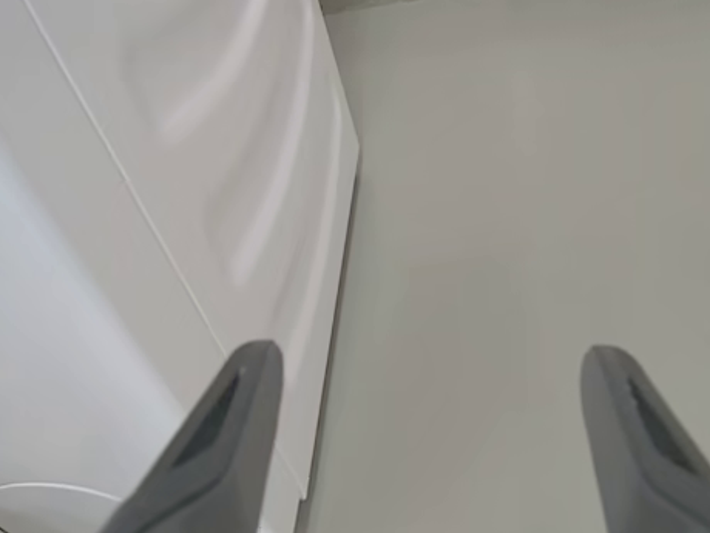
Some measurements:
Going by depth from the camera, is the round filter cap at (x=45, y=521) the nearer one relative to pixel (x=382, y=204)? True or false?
True

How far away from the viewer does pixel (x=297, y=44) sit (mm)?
545 mm

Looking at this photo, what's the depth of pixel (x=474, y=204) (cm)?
64.4 cm

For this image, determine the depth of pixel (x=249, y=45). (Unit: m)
0.444 m

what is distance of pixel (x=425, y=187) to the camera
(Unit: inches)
26.5 in

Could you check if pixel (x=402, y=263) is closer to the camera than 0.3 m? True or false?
False

